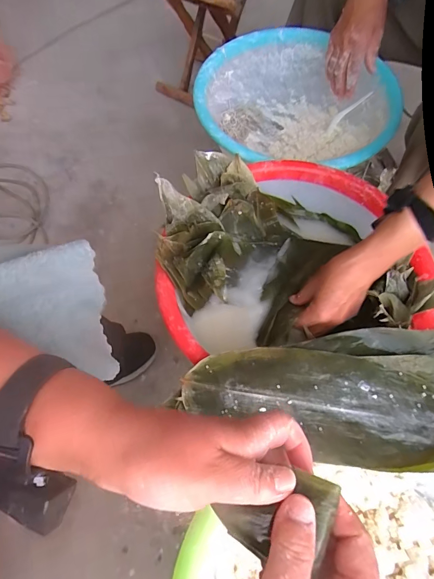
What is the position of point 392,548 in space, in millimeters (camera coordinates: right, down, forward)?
(191, 281, 387)

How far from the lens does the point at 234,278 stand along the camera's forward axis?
0.54 metres

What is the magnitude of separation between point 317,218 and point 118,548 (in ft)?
2.16

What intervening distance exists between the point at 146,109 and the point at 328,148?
0.84m

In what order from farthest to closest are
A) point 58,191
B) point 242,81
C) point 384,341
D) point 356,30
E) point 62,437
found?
point 58,191 > point 242,81 > point 356,30 > point 384,341 > point 62,437

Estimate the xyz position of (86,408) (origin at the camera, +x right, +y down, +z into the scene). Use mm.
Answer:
(-77, 71, 211)

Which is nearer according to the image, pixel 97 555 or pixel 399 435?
pixel 399 435

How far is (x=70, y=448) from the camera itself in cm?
20.6

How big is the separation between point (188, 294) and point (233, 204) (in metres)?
0.14

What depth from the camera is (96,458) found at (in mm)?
203

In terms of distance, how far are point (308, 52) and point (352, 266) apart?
1.758 feet

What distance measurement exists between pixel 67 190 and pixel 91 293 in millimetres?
756

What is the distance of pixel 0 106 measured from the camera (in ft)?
4.23

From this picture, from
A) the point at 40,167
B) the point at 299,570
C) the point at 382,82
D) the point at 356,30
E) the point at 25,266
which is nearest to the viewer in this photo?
the point at 299,570

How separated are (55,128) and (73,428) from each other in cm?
126.5

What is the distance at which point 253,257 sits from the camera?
0.55 meters

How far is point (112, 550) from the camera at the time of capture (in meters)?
0.62

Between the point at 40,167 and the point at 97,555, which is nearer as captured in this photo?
the point at 97,555

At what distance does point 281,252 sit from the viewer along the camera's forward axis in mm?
552

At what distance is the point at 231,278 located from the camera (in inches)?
21.35

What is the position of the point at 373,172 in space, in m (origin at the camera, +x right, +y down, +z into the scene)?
(0.439, -0.328, 1.001)

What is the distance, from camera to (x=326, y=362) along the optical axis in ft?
1.34

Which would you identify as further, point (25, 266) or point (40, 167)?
point (40, 167)
